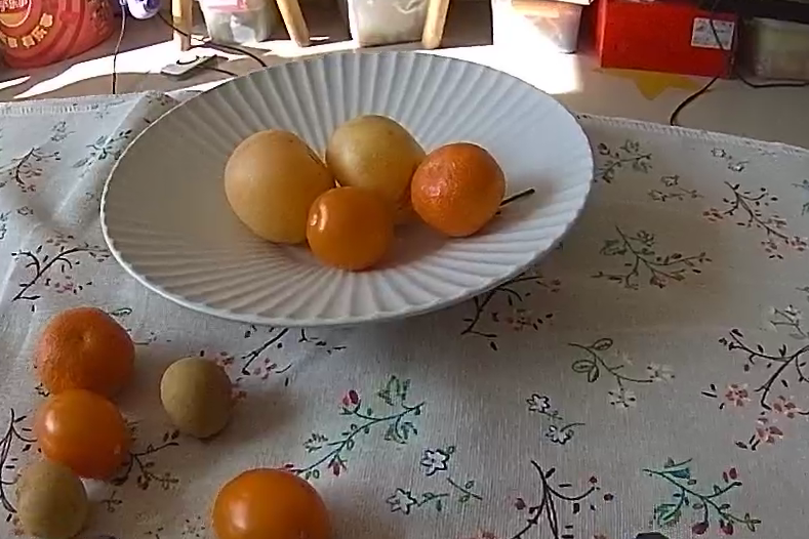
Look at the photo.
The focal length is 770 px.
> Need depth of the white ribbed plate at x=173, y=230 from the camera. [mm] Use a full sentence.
The white ribbed plate at x=173, y=230 lies at roughly 307 millimetres from the camera.
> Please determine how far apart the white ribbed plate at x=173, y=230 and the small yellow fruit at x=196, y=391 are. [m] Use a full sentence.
The segment joining the white ribbed plate at x=173, y=230 and the small yellow fruit at x=196, y=391 has a length of 0.086 metres.
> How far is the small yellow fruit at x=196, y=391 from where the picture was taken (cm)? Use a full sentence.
From where the picture was taken, the small yellow fruit at x=196, y=391 is about 25.5 centimetres away.
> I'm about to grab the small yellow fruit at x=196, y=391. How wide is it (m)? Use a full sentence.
The small yellow fruit at x=196, y=391 is approximately 0.025 metres in width.
